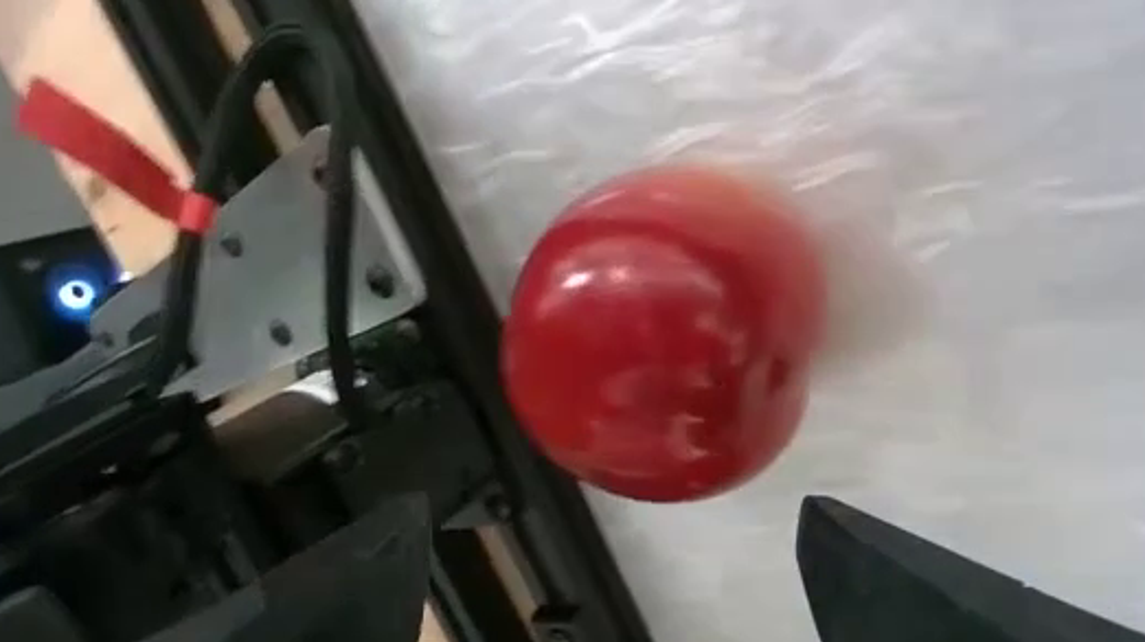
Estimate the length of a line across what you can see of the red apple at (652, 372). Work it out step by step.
Actual size ≈ 7.6 cm
Endpoints: (618, 493), (711, 166)
Apparent size = sqrt((711 - 618)^2 + (493 - 166)^2) = 340 px
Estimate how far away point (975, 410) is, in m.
0.157
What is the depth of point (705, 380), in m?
0.134
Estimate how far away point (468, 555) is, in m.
0.261
